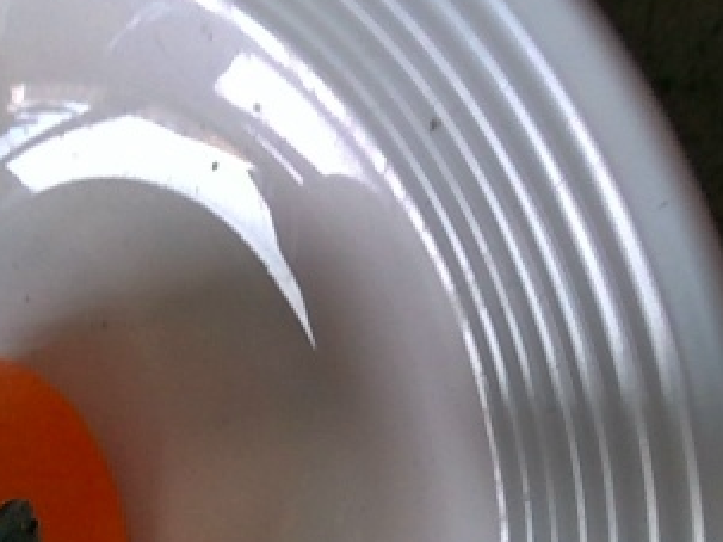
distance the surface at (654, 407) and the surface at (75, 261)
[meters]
0.106 meters
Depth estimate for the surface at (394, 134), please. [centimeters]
10.7 centimeters
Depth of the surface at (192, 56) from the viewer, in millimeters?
129 millimeters
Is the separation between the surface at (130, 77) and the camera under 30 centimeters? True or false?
true
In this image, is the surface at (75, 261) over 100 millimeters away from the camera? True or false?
true
